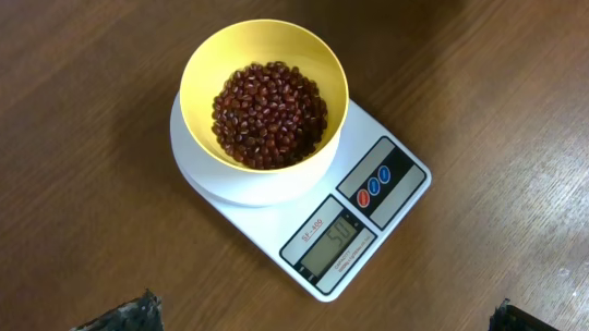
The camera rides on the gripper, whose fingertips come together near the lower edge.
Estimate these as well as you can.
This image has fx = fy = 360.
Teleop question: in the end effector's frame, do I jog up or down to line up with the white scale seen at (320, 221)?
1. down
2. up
1
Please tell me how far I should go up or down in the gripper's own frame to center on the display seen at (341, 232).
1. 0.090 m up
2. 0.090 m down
2
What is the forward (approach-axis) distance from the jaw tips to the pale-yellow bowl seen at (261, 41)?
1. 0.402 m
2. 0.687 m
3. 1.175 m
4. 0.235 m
4
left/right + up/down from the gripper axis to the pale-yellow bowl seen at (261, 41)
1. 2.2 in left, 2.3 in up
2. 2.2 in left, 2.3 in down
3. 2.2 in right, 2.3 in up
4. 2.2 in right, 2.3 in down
1
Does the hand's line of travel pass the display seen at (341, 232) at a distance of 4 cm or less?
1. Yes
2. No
2
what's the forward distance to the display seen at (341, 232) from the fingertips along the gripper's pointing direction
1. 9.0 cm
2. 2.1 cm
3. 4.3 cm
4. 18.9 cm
4
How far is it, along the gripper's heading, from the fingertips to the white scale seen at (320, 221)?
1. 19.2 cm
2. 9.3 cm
1
